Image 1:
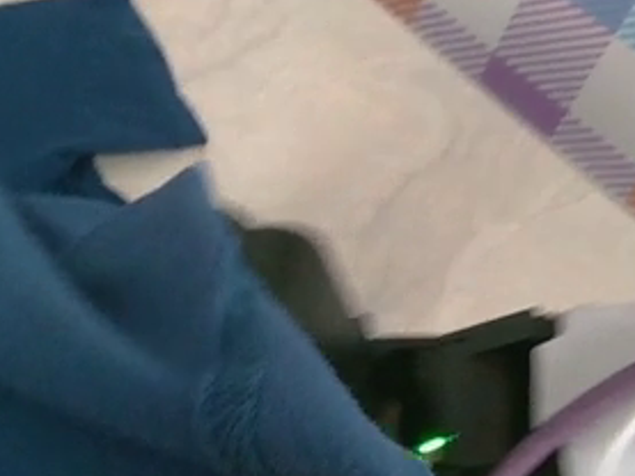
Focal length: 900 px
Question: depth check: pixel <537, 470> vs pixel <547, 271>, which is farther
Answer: pixel <547, 271>

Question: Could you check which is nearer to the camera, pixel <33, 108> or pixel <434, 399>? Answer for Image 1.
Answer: pixel <434, 399>

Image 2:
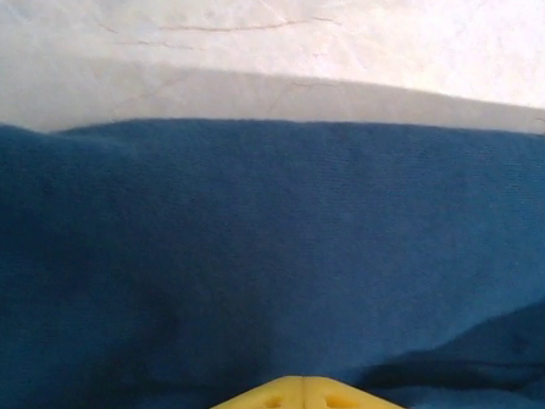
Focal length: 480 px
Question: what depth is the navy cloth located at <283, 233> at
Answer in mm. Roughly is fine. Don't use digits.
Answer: one hundred eleven millimetres

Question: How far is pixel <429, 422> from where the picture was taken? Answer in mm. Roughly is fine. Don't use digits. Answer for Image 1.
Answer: two hundred seventy-four millimetres

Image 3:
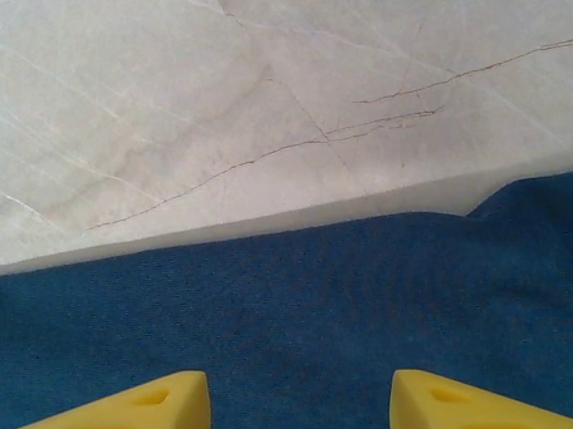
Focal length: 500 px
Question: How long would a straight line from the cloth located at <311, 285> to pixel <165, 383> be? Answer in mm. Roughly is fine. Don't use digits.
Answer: sixty-four millimetres

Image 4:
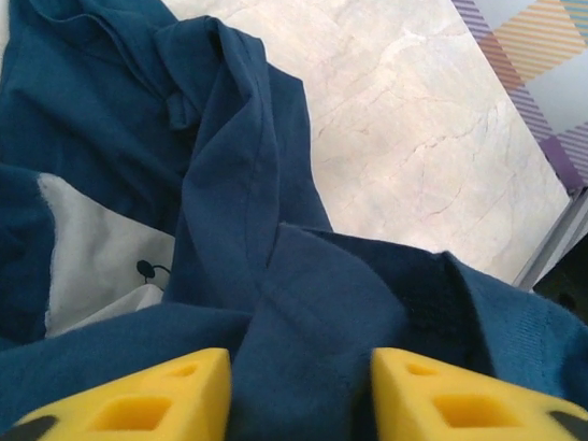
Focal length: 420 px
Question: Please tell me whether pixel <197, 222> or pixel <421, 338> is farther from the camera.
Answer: pixel <197, 222>

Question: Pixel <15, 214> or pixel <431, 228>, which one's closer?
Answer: pixel <15, 214>

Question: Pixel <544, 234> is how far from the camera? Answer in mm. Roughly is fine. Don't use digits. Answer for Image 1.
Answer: six hundred fifty-three millimetres

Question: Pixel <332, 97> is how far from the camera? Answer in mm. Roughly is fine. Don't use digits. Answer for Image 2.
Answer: one hundred twenty-two millimetres

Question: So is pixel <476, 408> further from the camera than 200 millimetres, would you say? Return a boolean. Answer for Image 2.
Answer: false

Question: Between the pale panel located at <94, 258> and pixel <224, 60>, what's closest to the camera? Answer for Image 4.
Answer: the pale panel located at <94, 258>

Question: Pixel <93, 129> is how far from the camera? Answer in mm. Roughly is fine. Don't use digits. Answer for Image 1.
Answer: five hundred eighty-nine millimetres

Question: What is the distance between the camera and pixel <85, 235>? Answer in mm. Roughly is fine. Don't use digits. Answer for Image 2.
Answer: ninety-nine millimetres

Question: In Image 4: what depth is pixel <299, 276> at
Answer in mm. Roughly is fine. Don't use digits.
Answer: one hundred eleven millimetres

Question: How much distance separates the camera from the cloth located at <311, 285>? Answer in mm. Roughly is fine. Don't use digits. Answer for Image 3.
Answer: one hundred forty-two millimetres

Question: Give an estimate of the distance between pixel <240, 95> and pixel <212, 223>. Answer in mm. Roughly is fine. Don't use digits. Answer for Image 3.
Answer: thirty-eight millimetres

